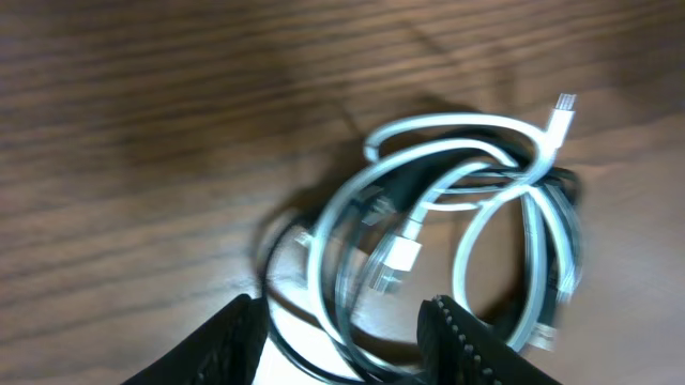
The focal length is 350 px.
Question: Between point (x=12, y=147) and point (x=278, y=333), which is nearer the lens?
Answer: Point (x=12, y=147).

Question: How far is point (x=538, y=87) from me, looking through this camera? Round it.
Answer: 18 cm.

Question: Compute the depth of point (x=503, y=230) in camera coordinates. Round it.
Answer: 19 cm.

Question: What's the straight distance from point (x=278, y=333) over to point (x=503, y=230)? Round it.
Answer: 13 cm.

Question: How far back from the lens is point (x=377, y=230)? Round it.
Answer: 17 cm.

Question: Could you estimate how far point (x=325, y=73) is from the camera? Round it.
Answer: 15 cm.

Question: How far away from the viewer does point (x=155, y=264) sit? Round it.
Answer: 14 cm.

